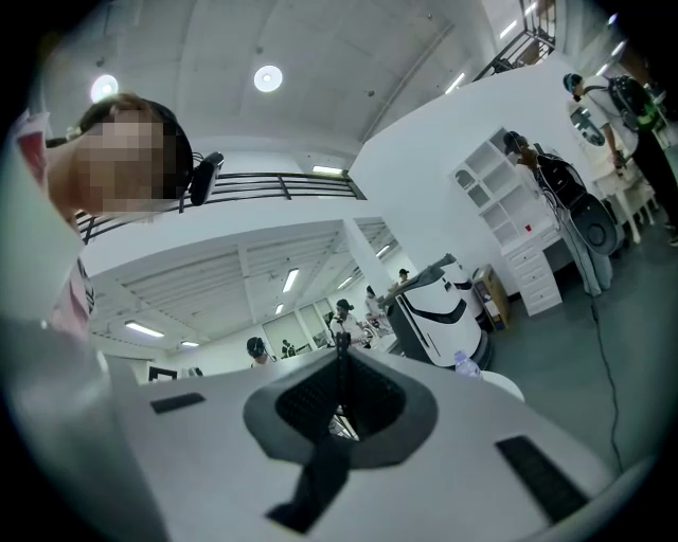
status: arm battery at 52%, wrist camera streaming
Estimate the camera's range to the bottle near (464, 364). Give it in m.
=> 0.33
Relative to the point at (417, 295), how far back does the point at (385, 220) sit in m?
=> 1.60
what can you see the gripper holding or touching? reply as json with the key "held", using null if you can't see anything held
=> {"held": null}
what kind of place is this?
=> a large indoor workspace with a railed upper level
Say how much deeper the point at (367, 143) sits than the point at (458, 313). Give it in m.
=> 1.46
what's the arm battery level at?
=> 52%
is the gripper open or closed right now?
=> can't tell, no jaws clearly visible
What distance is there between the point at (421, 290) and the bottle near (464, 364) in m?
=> 0.97
